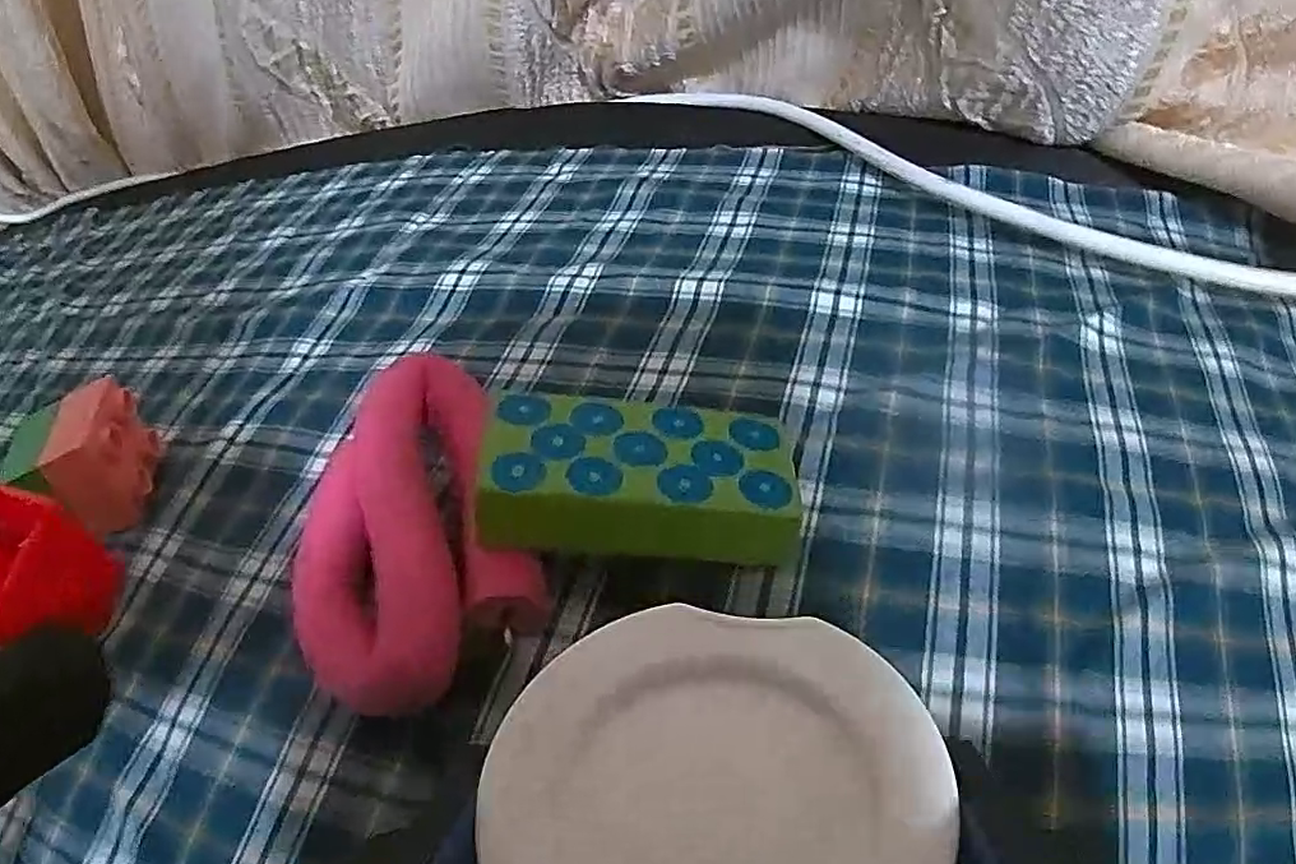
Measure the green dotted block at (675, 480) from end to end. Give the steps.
Physical size: about 5.9 cm
Opposite edges: (478, 467), (797, 489)
Apparent size = sqrt((797 - 478)^2 + (489 - 467)^2) = 320 px
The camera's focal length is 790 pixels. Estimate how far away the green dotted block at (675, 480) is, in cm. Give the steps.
Distance = focal length * physical size / apparent size = 790 * 5.9 / 320 = 14.6 cm
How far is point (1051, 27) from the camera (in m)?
0.196
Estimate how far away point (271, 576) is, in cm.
16.0
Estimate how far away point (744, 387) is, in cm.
18.8
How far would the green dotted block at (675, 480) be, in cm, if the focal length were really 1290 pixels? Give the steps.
Distance = focal length * physical size / apparent size = 1290 * 5.9 / 320 = 23.8 cm
